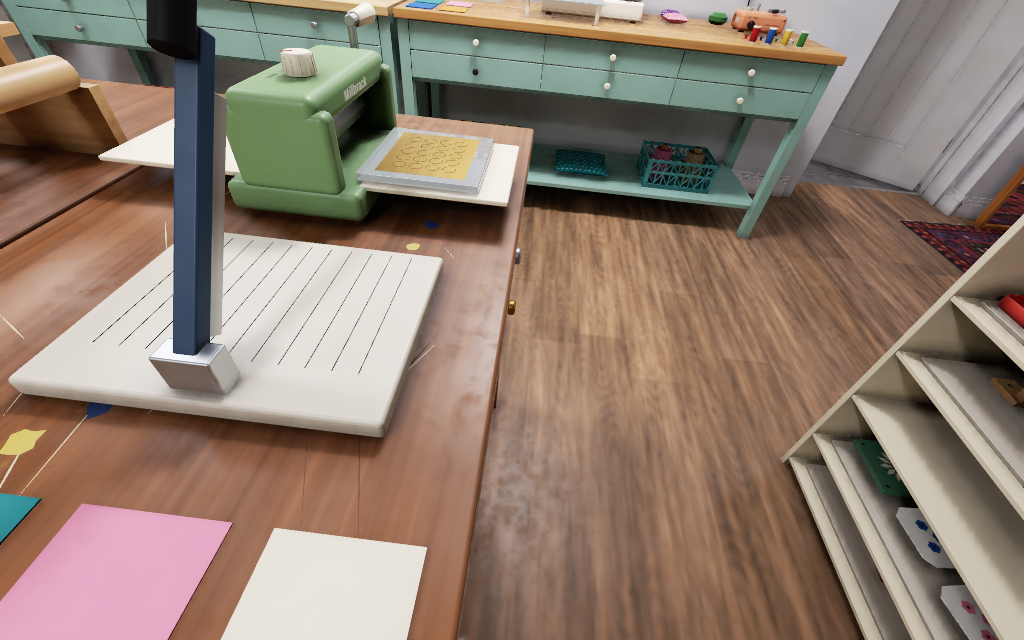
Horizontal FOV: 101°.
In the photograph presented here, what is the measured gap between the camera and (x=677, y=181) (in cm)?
218.5

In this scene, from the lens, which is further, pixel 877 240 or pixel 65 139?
pixel 877 240

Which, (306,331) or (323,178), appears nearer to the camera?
(306,331)

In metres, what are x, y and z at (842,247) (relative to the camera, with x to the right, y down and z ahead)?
(1.662, -0.365, 2.150)

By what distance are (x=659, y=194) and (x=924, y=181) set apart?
2.15m

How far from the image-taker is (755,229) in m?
2.22

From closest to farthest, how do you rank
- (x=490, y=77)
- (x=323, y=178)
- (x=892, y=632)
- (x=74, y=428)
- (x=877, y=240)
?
(x=74, y=428), (x=323, y=178), (x=892, y=632), (x=490, y=77), (x=877, y=240)

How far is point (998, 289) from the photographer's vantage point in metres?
0.78

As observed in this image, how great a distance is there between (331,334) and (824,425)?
1225mm

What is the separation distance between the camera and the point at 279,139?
42.7 cm

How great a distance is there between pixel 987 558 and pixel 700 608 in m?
0.51

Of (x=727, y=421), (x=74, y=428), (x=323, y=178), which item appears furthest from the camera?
(x=727, y=421)

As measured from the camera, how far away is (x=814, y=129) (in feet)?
7.49

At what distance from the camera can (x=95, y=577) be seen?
22.6 cm

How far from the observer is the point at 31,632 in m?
0.21

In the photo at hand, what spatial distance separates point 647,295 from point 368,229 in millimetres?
1442

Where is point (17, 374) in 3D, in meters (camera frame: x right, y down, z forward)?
(-0.339, 0.037, 0.293)

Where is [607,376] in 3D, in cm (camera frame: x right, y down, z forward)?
(31.5, 18.6, 140.9)

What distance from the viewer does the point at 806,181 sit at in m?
2.73

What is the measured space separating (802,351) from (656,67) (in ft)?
3.99

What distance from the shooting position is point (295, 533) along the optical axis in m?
0.25

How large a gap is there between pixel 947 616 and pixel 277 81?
138.8 cm

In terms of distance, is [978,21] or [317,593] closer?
[317,593]
